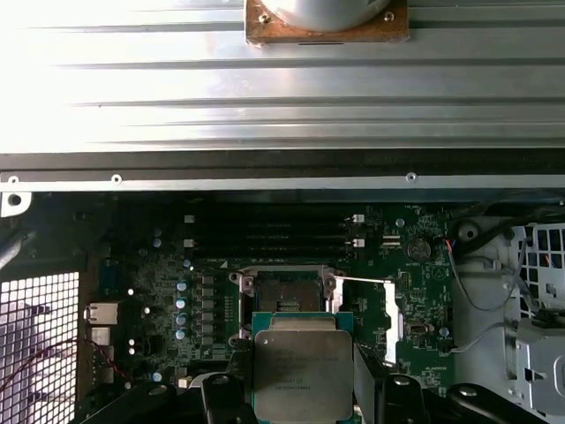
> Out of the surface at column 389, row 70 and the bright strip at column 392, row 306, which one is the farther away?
surface at column 389, row 70
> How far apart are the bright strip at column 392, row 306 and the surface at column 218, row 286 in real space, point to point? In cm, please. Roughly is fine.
15
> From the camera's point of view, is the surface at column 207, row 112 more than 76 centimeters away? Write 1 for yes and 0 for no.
0
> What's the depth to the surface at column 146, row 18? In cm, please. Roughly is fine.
35
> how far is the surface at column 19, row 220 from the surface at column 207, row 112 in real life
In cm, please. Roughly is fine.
20
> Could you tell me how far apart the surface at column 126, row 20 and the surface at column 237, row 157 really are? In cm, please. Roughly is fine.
28
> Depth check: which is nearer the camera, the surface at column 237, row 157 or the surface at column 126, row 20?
surface at column 237, row 157
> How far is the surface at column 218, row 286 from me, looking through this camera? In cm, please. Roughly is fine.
31
